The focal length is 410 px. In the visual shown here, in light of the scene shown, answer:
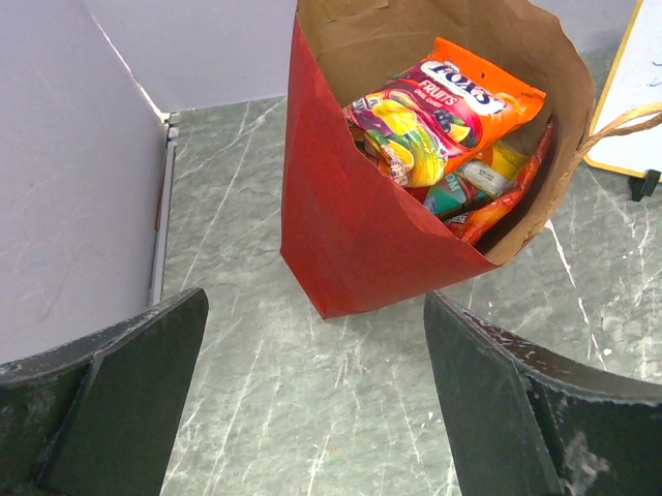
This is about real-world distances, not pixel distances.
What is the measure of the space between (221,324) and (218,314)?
0.56 inches

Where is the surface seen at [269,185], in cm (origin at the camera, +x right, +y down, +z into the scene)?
(-8.6, -9.3, 57.6)

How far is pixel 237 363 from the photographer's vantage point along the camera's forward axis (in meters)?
0.47

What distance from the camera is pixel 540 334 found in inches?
17.78

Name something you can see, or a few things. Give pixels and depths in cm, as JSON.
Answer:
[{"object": "bag", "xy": [362, 238], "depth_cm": 32.0}]

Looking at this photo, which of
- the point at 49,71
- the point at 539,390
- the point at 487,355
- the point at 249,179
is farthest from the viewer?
the point at 249,179

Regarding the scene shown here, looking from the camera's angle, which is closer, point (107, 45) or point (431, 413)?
point (431, 413)

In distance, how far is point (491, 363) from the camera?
0.291 feet

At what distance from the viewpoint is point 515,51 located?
1.177ft

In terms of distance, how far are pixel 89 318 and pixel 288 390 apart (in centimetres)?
22.5

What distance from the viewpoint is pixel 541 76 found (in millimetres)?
348

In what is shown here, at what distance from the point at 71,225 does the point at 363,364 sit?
0.34 m

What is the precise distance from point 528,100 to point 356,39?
0.670ft

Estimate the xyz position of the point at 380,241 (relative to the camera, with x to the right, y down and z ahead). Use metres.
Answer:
(0.038, -0.007, 0.304)

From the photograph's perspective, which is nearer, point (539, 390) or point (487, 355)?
point (539, 390)

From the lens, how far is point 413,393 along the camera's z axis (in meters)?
0.44

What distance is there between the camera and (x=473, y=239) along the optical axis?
33.6 centimetres

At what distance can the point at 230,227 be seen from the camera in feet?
1.81
